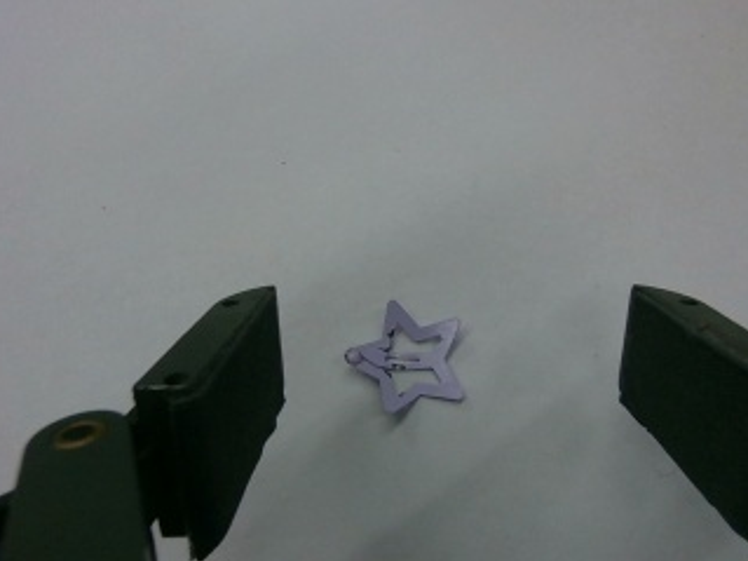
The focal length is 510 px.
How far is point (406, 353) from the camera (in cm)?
13.8
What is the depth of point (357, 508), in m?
0.119
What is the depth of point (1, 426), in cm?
14.3
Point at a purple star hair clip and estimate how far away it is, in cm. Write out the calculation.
Pixel: (374, 357)
Edges: (345, 359), (448, 353)
Apparent size = √((448 − 345)² + (359 − 353)²) = 103 px
Physical size ≈ 2.7 cm
Distance = focal length × physical size / apparent size = 510 × 2.7 / 103 = 13.4 cm
